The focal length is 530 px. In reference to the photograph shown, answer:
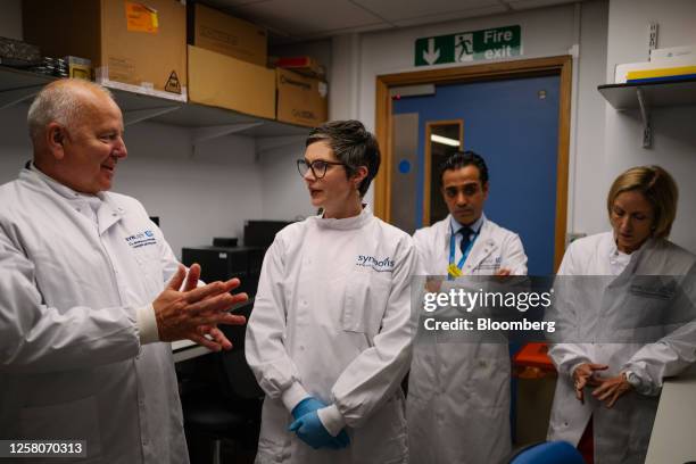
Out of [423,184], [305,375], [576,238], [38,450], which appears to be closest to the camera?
[38,450]

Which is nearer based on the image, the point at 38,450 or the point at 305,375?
the point at 38,450

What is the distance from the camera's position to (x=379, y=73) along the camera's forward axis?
128 inches

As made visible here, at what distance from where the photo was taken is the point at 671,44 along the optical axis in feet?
7.11

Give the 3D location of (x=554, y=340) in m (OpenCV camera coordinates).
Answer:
(0.70, 0.37, 1.78)

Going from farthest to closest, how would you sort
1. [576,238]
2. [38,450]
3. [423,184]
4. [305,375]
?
[423,184] → [576,238] → [305,375] → [38,450]

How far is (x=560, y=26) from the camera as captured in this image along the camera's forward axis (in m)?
2.75

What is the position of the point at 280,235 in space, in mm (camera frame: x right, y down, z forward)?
(-206, 12, 1605)

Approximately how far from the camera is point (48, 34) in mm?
2201

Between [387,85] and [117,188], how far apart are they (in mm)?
1672

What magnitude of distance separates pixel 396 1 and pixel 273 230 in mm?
1447

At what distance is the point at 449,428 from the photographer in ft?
6.41

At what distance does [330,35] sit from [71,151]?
7.83 ft

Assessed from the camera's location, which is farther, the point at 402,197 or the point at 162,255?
the point at 402,197

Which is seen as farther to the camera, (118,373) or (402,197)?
(402,197)

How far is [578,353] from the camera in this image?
168cm

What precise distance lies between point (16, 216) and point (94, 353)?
1.18 ft

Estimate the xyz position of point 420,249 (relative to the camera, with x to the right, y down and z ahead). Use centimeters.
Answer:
(29, 7, 212)

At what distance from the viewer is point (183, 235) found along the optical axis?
303 cm

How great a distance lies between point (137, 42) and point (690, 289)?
7.47ft

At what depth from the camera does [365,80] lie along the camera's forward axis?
3303 mm

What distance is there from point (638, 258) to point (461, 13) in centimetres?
176

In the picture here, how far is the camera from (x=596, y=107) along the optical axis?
2.67m
